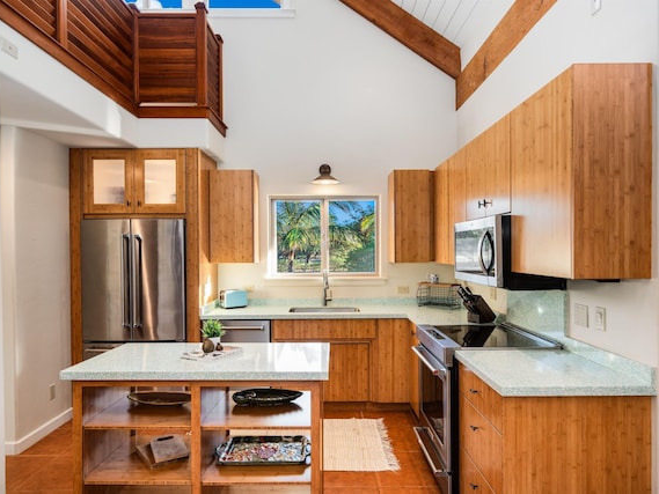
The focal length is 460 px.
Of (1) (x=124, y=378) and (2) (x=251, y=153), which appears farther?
(2) (x=251, y=153)

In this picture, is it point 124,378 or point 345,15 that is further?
point 345,15

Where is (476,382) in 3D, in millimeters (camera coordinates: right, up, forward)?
(729, -672, 2313)

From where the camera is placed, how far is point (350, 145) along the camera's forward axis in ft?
15.5

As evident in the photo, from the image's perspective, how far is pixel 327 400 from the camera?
414cm

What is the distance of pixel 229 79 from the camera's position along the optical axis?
466 cm

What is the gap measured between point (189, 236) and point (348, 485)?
2347 mm

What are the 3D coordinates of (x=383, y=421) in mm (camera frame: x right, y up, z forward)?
(455, -1464, 3897)

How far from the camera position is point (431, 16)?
14.1 ft

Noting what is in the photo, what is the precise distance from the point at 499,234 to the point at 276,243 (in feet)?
9.05

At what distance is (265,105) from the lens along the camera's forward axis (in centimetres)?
469

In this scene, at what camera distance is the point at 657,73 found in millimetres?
1884

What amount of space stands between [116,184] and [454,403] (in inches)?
128

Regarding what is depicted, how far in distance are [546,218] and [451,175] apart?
165cm

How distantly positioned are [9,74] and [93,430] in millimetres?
1837

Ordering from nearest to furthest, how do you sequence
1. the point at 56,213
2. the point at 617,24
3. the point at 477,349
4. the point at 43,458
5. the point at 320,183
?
the point at 617,24 → the point at 477,349 → the point at 43,458 → the point at 56,213 → the point at 320,183

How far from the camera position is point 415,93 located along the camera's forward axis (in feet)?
15.5

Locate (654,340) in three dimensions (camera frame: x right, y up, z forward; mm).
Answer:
(1326, -382, 1906)

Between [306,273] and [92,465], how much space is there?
2.81 metres

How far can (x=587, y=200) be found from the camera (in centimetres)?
190

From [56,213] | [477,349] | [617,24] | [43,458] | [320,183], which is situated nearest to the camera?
[617,24]

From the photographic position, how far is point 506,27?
3.38 meters

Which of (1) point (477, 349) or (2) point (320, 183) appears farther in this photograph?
(2) point (320, 183)
